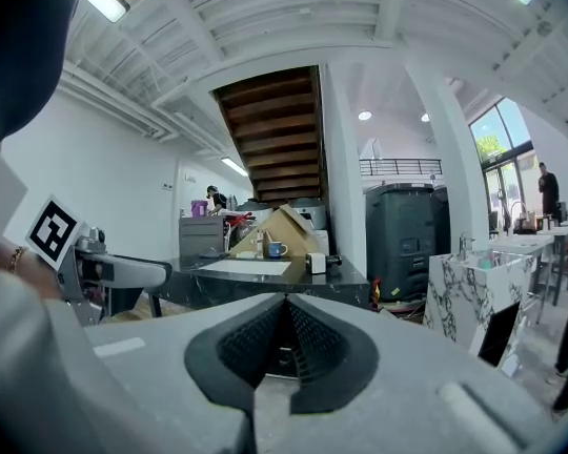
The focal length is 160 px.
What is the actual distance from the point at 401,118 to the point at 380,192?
587.6 cm

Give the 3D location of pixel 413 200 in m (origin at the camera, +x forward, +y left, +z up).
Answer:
(1.011, -1.014, 0.198)

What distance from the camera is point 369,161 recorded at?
4.765 m

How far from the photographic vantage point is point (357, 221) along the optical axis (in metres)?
1.066

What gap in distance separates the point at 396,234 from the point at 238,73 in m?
2.110

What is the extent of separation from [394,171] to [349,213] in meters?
5.175

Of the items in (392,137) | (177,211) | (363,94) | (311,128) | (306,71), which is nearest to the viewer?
(306,71)

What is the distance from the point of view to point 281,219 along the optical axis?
0.944m

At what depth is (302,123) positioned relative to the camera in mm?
1789

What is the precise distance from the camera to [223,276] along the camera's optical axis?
0.552 meters

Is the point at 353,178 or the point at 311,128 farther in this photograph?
the point at 311,128

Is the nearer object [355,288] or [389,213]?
[355,288]

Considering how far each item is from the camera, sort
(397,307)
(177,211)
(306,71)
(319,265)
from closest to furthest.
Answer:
(319,265) → (397,307) → (306,71) → (177,211)

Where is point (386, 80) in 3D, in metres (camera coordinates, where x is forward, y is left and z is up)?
(2.739, -2.715, 3.879)

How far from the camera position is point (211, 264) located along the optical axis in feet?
2.504

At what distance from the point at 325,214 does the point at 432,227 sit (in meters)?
1.203

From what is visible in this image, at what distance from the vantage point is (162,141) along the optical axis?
2071mm

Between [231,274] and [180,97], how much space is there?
7.169ft

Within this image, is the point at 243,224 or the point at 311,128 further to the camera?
the point at 311,128

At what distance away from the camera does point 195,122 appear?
6.530ft

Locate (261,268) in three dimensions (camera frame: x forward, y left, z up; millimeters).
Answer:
(683, 99, -182)

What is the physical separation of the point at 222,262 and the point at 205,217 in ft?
1.926

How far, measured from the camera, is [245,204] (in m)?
1.954
